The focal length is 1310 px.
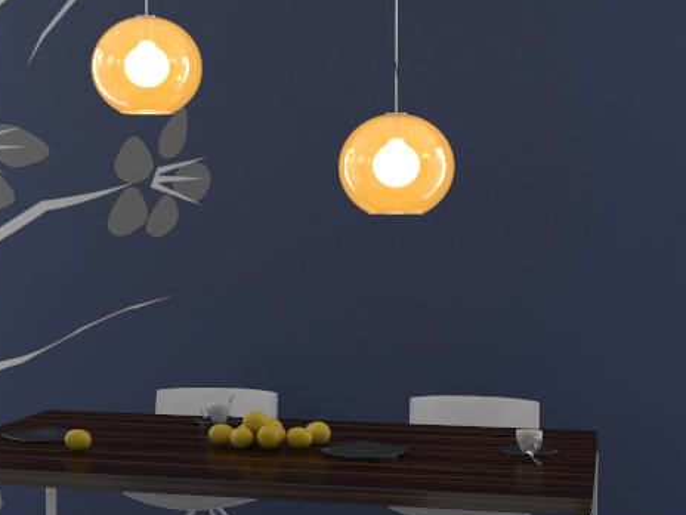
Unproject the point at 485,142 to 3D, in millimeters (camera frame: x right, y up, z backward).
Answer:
(597, 481, -5545)

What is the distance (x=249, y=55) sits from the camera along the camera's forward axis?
5.75m

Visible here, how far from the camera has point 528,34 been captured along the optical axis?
5.50 m

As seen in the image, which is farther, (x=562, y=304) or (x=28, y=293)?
(x=28, y=293)

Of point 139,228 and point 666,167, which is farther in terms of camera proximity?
point 139,228

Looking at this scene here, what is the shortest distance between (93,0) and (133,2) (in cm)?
19

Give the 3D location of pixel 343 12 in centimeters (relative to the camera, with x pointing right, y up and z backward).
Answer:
(0, 105, -565)

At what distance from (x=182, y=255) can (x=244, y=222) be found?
0.32 meters

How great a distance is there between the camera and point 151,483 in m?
3.68

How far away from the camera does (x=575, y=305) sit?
5.49 meters

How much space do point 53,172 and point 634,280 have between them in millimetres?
2614

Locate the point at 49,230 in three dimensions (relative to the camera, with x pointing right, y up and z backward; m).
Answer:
(-1.35, 0.13, -5.96)

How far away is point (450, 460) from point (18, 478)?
128cm

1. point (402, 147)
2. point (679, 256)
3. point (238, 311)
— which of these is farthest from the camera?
point (238, 311)

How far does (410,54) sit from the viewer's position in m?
5.60

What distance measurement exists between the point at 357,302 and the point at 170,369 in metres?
0.91

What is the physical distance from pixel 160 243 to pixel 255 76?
0.86m

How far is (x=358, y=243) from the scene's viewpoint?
18.6ft

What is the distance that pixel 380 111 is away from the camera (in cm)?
563

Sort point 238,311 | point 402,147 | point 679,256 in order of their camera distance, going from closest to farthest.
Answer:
point 402,147 → point 679,256 → point 238,311

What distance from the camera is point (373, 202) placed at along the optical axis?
3983mm

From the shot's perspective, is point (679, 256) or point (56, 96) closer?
point (679, 256)

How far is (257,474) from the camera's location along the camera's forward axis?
3.74m
